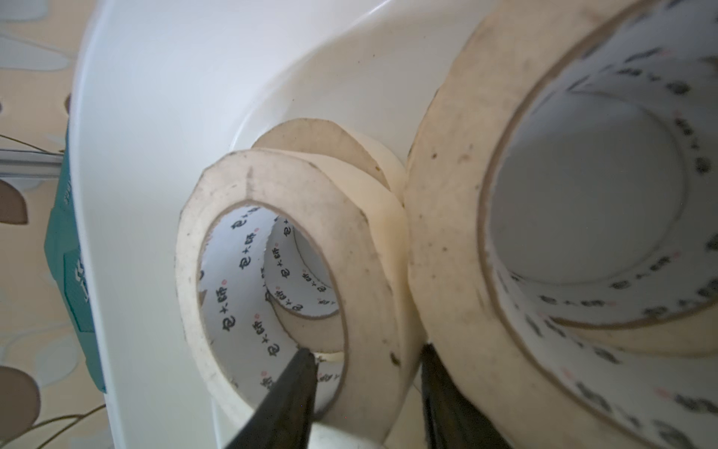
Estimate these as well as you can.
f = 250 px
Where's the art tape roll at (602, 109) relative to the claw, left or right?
right
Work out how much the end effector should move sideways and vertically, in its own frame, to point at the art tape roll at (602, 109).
90 millimetres right, 80 millimetres up
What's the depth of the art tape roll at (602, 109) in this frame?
about 94 millimetres
